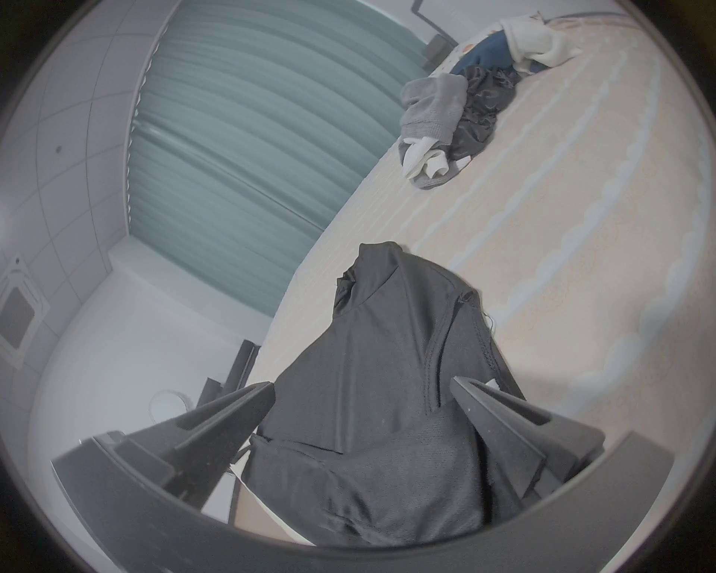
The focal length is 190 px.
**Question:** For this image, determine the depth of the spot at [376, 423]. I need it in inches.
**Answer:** Approximately 6.2 in.

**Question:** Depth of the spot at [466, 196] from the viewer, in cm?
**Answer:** Close to 21.4 cm.

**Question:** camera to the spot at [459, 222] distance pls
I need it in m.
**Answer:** It's 0.204 m away.

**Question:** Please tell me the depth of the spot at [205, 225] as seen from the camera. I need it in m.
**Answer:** The spot at [205, 225] sits about 1.670 m away.

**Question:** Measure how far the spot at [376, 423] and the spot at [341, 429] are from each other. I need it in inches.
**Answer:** approx 2.3 in

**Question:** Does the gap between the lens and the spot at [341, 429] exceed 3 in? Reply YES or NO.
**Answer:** YES.

